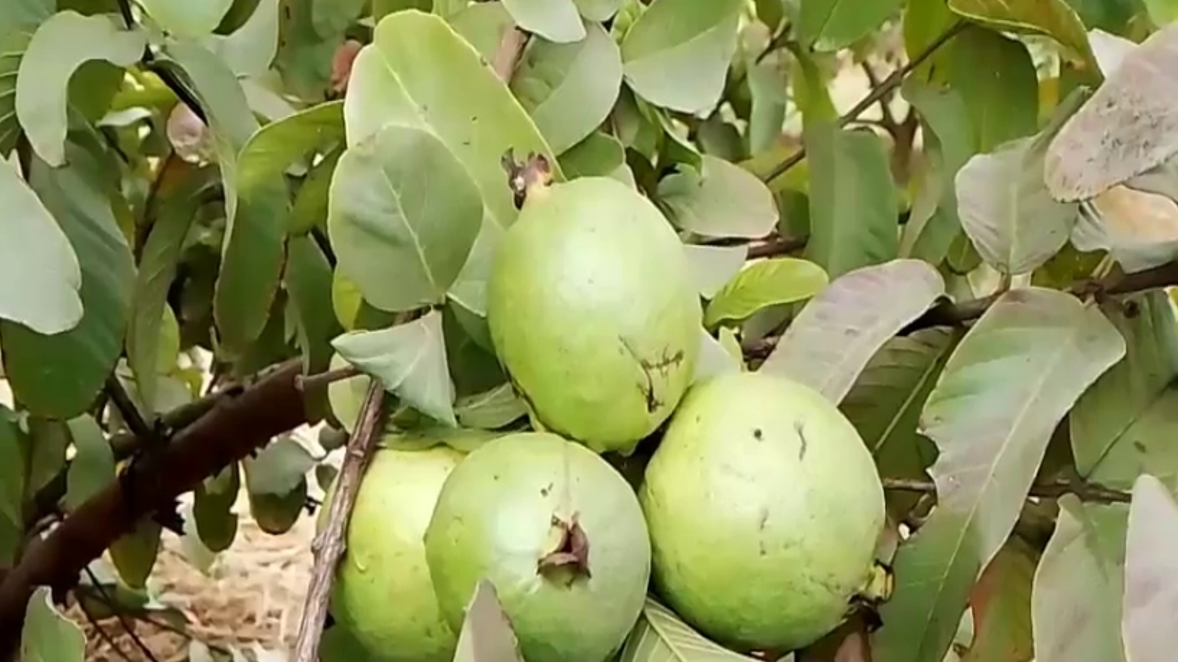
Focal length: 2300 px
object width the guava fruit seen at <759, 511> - 6.8 cm
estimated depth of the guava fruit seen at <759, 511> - 55.3 cm
